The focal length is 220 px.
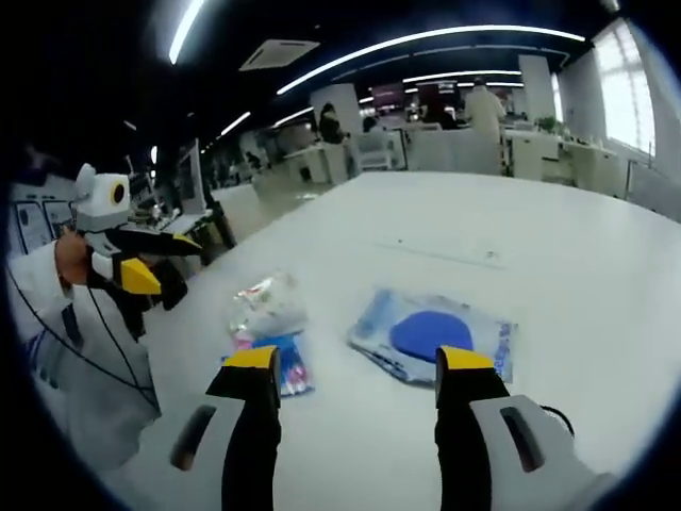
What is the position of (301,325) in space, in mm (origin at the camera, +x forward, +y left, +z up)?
(345, 82, -124)

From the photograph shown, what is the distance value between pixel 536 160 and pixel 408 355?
299.7 cm

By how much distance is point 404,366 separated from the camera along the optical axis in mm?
237

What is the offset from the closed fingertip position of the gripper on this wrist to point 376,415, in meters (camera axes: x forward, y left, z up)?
(0.069, -0.015, -0.128)

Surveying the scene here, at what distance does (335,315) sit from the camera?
348 mm

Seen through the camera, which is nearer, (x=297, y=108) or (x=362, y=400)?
(x=362, y=400)

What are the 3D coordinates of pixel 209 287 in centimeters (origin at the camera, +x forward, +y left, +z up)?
(51.1, 38.5, -10.6)

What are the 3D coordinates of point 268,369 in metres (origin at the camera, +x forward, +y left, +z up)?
(0.078, 0.034, -0.050)

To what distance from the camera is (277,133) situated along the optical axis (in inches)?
181.38

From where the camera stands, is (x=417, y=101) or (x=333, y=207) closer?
(x=333, y=207)

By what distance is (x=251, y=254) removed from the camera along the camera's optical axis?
614 mm

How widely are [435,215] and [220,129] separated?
5.415 m

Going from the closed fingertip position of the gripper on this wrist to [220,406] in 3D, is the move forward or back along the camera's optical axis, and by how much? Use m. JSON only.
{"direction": "back", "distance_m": 0.075}

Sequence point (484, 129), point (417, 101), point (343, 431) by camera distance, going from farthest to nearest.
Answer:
point (417, 101) → point (484, 129) → point (343, 431)

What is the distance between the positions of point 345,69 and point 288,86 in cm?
131.9

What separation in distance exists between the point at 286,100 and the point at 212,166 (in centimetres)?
227.8

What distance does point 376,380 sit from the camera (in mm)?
237

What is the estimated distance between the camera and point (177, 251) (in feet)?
0.757

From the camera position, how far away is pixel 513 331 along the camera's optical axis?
0.701ft

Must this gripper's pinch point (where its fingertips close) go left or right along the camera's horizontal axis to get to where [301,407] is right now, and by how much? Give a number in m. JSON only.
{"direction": "left", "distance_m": 0.073}

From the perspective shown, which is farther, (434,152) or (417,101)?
(417,101)

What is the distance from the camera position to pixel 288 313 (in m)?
0.328

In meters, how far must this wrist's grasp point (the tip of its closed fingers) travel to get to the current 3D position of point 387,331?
0.175

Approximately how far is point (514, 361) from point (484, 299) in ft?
0.383

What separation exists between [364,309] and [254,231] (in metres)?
1.940

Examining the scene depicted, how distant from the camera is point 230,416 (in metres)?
0.048

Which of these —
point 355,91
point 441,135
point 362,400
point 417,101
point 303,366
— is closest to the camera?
point 362,400
